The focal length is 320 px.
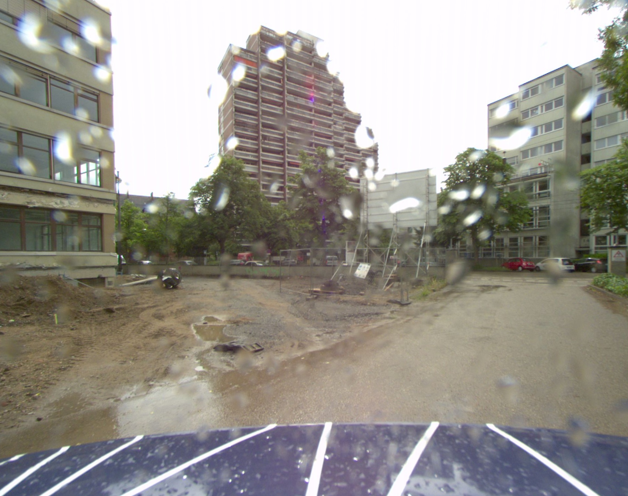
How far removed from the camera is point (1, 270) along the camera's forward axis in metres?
17.5

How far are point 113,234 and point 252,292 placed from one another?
40.3 ft

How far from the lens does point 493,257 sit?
4339 centimetres

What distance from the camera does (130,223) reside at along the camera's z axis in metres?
46.2

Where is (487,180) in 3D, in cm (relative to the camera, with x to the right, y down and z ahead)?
(1878, -715, 3327)

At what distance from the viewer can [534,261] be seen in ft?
105

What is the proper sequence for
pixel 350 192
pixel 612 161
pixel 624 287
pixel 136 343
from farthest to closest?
pixel 612 161 > pixel 350 192 > pixel 624 287 > pixel 136 343

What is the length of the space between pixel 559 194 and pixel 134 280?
4631 cm

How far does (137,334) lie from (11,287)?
600cm

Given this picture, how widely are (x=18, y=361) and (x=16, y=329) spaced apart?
2.87 metres

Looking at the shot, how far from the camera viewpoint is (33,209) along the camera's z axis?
62.2 ft

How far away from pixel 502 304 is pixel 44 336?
12.9 metres

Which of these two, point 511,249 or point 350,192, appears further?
point 511,249

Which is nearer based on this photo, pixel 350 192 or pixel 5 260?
pixel 5 260

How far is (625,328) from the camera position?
648 centimetres

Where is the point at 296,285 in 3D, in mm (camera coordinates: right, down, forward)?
(-1015, 2288, 19244)

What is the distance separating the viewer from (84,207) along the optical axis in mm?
20752

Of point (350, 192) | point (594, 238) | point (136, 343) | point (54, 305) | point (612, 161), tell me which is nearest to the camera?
point (136, 343)

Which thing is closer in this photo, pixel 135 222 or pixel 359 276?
pixel 359 276

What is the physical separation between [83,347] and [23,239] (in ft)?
55.7

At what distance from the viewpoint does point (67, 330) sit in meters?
7.72

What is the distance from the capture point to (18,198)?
1820 centimetres

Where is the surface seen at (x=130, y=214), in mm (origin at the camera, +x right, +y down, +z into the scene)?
(-25154, -4576, 45270)
